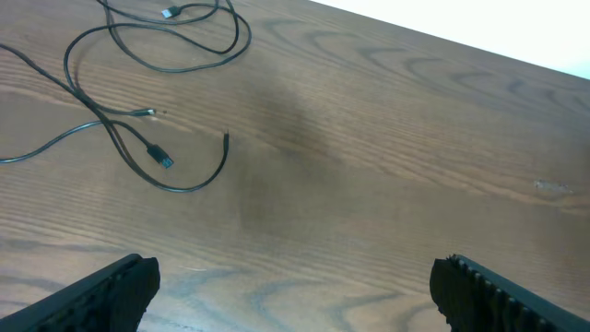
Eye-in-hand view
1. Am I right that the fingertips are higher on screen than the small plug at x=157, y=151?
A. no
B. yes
A. no
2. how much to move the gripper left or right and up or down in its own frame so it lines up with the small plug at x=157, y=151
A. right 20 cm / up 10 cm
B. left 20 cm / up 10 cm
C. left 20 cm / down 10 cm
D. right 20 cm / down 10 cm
C. left 20 cm / down 10 cm
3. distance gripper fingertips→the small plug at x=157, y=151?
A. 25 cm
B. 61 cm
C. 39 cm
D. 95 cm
C. 39 cm
